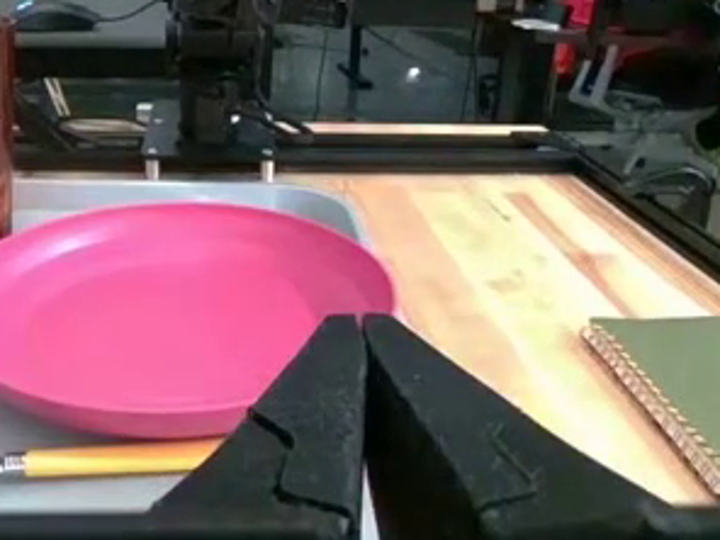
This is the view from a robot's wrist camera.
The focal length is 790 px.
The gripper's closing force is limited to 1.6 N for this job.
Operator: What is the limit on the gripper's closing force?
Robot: The closing force is limited to 1.6 N.
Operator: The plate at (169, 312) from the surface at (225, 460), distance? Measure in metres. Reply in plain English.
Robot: Taking depth into account, the plate at (169, 312) and the surface at (225, 460) are 0.434 m apart.
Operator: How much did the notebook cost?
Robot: Can't tell from the photo.
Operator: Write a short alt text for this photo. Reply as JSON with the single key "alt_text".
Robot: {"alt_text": "A robot gripper's dark fingers in front of a pink plate on a grey tray, with a green notebook on a wooden tabletop to the right."}
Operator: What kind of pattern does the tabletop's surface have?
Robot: It has a wood grain pattern in light and darker brown strips.
